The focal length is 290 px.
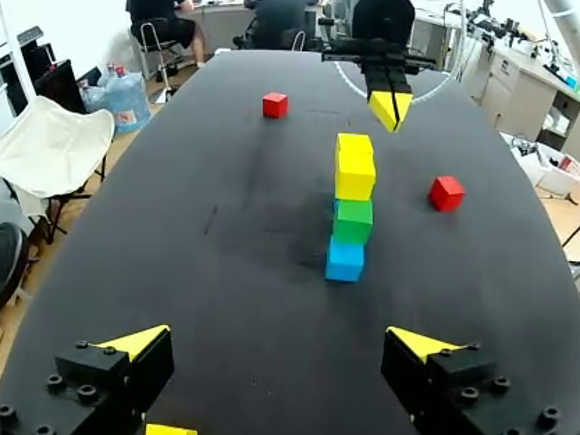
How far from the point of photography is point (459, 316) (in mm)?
239

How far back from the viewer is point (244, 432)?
0.174 meters

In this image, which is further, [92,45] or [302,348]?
[92,45]

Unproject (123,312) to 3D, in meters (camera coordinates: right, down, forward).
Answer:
(-0.156, 0.089, 0.233)

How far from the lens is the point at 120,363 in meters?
0.065

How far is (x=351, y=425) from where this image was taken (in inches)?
7.03

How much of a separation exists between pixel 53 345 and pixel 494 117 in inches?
92.91

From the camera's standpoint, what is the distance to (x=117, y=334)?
0.714 feet

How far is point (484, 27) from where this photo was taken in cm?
142.9

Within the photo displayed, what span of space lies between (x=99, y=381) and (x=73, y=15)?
8.672 ft

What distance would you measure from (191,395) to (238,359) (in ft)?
0.165

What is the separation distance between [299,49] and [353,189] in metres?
1.877

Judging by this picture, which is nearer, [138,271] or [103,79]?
[138,271]

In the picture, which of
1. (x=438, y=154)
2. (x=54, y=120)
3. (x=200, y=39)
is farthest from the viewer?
(x=200, y=39)

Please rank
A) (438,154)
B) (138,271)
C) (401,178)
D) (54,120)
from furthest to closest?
1. (54,120)
2. (438,154)
3. (401,178)
4. (138,271)

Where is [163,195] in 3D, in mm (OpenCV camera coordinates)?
(-156, -28, 338)

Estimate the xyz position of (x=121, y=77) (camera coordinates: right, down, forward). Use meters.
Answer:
(-1.142, -0.980, 1.605)

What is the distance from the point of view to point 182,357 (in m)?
0.211

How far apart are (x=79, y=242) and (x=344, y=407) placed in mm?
329

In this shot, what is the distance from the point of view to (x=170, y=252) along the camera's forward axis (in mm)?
282

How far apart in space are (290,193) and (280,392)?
218 millimetres

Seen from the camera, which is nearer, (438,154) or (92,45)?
(438,154)

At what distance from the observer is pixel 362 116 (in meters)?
0.477
